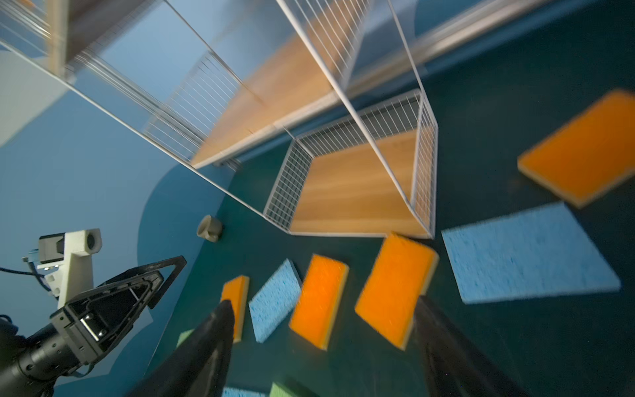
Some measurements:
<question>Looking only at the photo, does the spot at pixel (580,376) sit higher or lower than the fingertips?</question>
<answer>lower</answer>
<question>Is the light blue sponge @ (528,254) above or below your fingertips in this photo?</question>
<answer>above</answer>
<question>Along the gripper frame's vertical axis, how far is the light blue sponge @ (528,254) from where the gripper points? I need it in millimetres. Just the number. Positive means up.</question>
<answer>-80</answer>
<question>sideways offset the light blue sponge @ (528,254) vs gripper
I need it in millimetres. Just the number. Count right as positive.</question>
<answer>218</answer>
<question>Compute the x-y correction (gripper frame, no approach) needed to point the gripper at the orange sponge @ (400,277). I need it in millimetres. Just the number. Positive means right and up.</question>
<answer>(110, -152)</answer>
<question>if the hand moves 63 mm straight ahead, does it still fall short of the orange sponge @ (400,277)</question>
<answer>yep</answer>
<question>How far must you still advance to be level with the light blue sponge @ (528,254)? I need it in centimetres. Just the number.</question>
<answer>11</answer>
